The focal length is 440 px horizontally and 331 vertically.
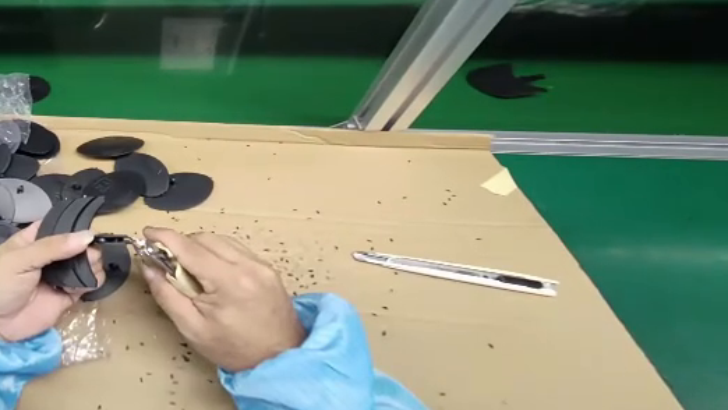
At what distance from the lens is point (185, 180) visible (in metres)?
0.439

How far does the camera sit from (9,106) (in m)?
0.389

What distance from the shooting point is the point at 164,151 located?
0.458 metres

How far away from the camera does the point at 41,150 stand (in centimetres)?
38.5

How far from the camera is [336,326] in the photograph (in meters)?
0.316

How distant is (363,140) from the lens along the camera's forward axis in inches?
21.53

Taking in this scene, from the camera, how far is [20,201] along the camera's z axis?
329 millimetres

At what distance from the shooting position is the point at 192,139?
1.600ft
